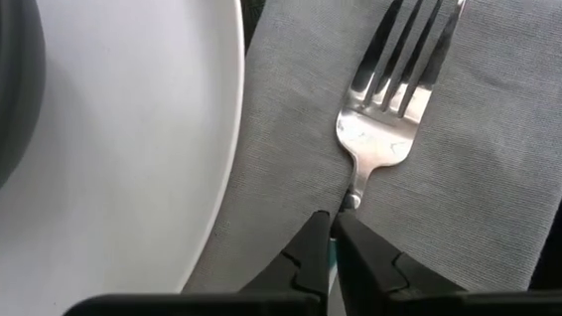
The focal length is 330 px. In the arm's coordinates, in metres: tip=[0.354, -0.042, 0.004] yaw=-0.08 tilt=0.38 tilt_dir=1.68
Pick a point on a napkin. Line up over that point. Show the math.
Napkin: at (489, 166)
Going straight down, the gripper lands at: (339, 227)
Gap right in the image ~ 0.053 m
Gap up in the image ~ 0.021 m
Image right, in the arm's axes = (cos(yaw), sin(yaw)) = (cos(-0.08), sin(-0.08)) = (0.997, -0.080)
Image up, in the arm's axes = (-sin(yaw), cos(yaw)) = (0.080, 0.997)
Move = gap right * image right + gap up * image up = 0.053 * (0.997, -0.080) + 0.021 * (0.080, 0.997) = (0.055, 0.017) m
Target = tip + move = (0.354, -0.042) + (0.055, 0.017) = (0.409, -0.025) m
Length of the move = sqrt(0.055**2 + 0.017**2) = 0.058 m
Lined up before the move (within 0.02 m)? 0.058 >= 0.02, so no
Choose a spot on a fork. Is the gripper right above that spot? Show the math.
Fork: at (394, 87)
Going straight down, the gripper lands at: (339, 227)
Gap right in the image ~ 0.019 m
Gap up in the image ~ 0.050 m
Image right, in the arm's axes = (cos(yaw), sin(yaw)) = (cos(-0.08), sin(-0.08)) = (0.997, -0.080)
Image up, in the arm's axes = (-sin(yaw), cos(yaw)) = (0.080, 0.997)
Move = gap right * image right + gap up * image up = 0.019 * (0.997, -0.080) + 0.050 * (0.080, 0.997) = (0.023, 0.048) m
Target = tip + move = (0.354, -0.042) + (0.023, 0.048) = (0.377, 0.006) m
Length of the move = sqrt(0.023**2 + 0.048**2) = 0.053 m
Lined up (within 0.02 m)? 0.053 >= 0.02, so no
